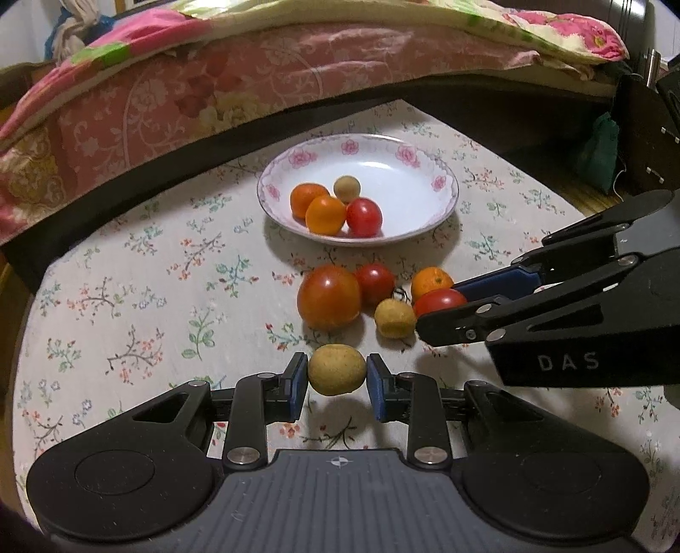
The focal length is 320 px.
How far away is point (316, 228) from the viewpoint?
0.812 ft

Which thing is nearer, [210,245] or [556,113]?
[210,245]

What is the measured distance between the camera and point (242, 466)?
0.184 ft

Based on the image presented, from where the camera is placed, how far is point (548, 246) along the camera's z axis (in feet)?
0.458

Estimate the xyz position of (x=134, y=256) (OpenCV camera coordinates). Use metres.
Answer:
(-0.205, -0.032, 0.270)

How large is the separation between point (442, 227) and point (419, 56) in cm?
30.8

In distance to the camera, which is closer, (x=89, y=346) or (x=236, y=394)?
(x=236, y=394)

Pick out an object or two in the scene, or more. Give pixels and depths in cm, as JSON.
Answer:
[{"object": "glossy red tomato", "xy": [364, 216], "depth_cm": 24.8}, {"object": "plate", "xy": [408, 155], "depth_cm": 32.2}]

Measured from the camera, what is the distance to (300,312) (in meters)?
0.200

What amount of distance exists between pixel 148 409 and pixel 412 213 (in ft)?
0.864

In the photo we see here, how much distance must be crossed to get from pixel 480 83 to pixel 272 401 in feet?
2.054

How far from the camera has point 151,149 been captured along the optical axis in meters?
0.292

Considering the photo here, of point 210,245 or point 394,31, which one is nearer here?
point 210,245

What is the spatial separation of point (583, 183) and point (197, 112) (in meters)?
1.270

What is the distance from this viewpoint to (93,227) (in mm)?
301

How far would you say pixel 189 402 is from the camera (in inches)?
3.17

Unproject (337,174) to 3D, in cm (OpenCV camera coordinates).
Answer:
(-0.2, -12.3, 32.7)

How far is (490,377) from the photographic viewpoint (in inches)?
7.44
